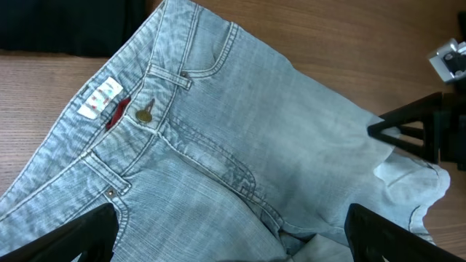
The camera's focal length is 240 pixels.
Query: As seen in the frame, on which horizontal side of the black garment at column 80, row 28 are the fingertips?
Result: right
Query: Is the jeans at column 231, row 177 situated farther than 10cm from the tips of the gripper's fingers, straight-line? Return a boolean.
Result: true
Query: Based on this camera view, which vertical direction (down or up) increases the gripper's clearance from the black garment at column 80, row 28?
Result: down
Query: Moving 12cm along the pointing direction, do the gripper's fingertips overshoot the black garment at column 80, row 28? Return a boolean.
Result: false
